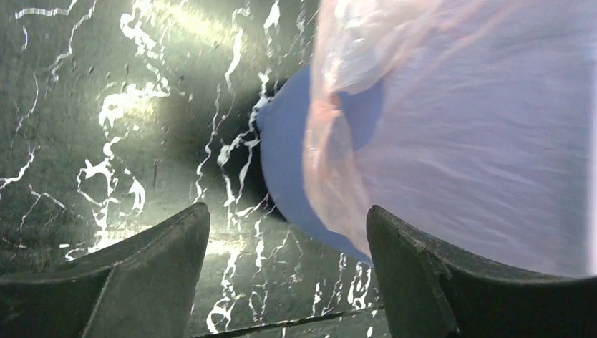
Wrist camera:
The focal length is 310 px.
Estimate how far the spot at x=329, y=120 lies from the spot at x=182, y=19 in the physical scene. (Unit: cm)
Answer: That's roughly 19.5 cm.
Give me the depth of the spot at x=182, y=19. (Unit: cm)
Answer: Roughly 28.2 cm.
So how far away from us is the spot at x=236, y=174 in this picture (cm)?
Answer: Depth: 32.3 cm.
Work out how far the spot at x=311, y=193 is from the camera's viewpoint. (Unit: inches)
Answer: It's 7.6 in away.
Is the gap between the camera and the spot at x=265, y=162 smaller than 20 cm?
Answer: No.
